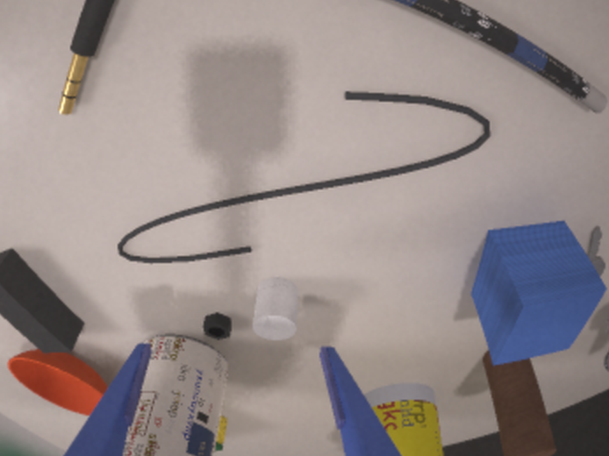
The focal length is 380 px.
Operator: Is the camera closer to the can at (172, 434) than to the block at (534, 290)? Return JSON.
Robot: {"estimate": false}
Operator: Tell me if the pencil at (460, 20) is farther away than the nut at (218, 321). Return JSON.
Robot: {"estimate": false}
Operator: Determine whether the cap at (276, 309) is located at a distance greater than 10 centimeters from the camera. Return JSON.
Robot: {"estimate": true}
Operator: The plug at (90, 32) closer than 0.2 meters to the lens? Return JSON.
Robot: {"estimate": true}
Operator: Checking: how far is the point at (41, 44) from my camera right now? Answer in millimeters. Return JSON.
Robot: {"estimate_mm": 116}
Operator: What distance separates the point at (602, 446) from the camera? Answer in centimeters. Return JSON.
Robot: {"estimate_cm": 39.4}
